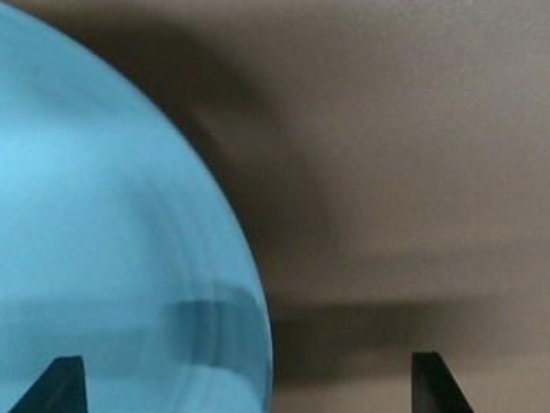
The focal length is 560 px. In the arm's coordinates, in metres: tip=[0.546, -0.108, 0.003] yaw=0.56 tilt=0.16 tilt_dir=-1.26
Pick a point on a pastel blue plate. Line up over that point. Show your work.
Pastel blue plate: pixel (23, 218)
Spot straight below the gripper: (250, 361)
Gap right in the image ~ -0.065 m
Gap up in the image ~ 0.043 m
Image right, in the arm's axes = (cos(yaw), sin(yaw)) = (cos(0.56), sin(0.56)) = (0.847, 0.531)
Image up, in the arm's axes = (-sin(yaw), cos(yaw)) = (-0.531, 0.847)
Move = gap right * image right + gap up * image up = -0.065 * (0.847, 0.531) + 0.043 * (-0.531, 0.847) = (-0.078, 0.002) m
New position = tip + move = (0.546, -0.108) + (-0.078, 0.002) = (0.468, -0.106) m
Length of the move = sqrt((-0.078)**2 + 0.002**2) = 0.078 m
Lined up before moving (within 0.02 m)? 0.078 >= 0.02, so no
